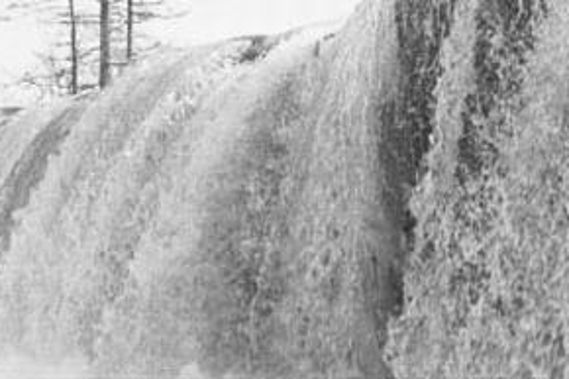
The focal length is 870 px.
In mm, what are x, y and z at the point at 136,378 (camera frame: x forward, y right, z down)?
(6363, -1075, 1365)

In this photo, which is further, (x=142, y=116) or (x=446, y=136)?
(x=142, y=116)

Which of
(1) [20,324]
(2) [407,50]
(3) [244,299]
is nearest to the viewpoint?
(2) [407,50]

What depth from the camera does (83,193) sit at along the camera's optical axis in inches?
328

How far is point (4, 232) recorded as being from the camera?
933cm

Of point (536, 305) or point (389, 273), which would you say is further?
point (389, 273)

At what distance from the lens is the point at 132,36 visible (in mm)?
22215

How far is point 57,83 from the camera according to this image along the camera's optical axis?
22.5 meters

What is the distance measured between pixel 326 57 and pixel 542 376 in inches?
138

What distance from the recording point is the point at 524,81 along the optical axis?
16.3ft

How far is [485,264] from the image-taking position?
5.02m

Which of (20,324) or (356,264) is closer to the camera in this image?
(356,264)

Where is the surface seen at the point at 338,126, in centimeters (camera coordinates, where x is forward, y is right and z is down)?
(649, 40, -47)

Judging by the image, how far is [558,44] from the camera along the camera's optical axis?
478cm

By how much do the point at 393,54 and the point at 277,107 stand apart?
1.66 metres

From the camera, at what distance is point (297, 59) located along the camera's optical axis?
7630mm

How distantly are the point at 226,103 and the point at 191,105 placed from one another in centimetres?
68

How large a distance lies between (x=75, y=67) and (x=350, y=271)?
55.9 feet

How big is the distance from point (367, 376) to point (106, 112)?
14.8ft

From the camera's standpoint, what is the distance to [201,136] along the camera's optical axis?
7.69 meters

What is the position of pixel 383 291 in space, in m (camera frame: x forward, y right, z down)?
(5.90, 0.67, 0.69)

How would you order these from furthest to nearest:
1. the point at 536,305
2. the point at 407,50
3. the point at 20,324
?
the point at 20,324 → the point at 407,50 → the point at 536,305

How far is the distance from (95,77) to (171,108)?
14500 mm
